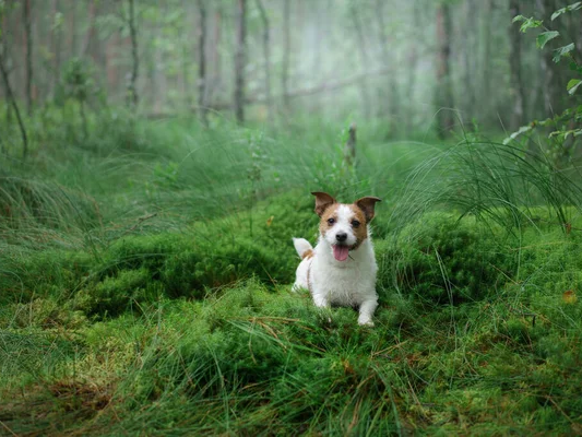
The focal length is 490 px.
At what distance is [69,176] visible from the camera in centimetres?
595

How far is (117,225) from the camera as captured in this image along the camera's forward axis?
4.96 metres

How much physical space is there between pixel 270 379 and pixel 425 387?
944mm

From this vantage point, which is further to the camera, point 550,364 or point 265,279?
point 265,279

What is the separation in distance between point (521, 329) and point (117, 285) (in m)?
3.05

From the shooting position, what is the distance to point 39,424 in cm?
258

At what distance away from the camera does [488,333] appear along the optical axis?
328 centimetres

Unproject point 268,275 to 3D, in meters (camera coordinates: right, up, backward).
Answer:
(-0.21, -0.52, -4.50)

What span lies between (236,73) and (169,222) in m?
6.67

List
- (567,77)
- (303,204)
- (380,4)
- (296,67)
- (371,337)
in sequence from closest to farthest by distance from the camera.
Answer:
(371,337) < (303,204) < (567,77) < (380,4) < (296,67)

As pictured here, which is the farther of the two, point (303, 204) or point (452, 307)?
point (303, 204)

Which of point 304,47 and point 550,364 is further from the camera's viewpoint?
point 304,47

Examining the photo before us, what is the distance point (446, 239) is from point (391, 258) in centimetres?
46

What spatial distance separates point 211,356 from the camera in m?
3.00

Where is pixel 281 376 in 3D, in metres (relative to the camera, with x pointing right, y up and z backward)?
(-0.06, -0.94, -2.94)

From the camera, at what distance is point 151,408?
2643 millimetres

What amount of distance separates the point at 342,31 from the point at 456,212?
30510 mm

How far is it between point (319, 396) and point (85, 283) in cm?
238

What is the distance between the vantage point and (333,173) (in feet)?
18.2

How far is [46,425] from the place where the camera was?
2.58 m

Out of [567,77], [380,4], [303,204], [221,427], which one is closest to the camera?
[221,427]

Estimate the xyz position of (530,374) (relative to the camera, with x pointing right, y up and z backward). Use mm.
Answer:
(1376, -895, -2843)

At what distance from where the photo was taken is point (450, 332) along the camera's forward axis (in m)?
3.45
